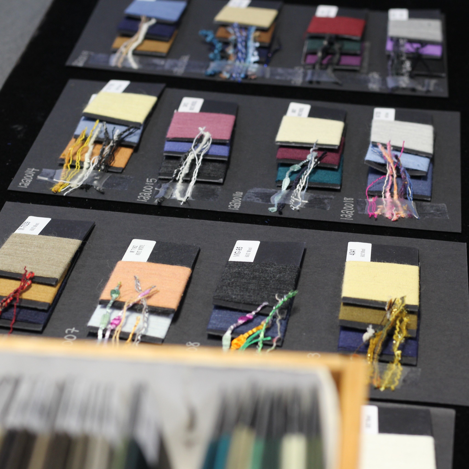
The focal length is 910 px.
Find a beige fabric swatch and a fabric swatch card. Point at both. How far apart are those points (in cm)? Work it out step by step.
Beige fabric swatch: pixel (381, 281), depth ≈ 67.9 cm
Fabric swatch card: pixel (153, 274), depth ≈ 69.6 cm
Gap in the image plane ≈ 17.2 cm
Depth gap = 69.6 − 67.9 = 1.7 cm
Distance = √(gap in the image plane² + depth gap²) = √(17.2² + 1.7²) = 17.3 cm
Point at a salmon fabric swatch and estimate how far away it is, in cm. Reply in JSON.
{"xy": [148, 278], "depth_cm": 69.3}
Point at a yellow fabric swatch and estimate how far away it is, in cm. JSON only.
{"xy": [369, 315], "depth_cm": 66.6}
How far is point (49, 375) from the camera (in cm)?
47.7
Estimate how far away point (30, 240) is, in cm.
72.3
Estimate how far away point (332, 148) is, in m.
0.781
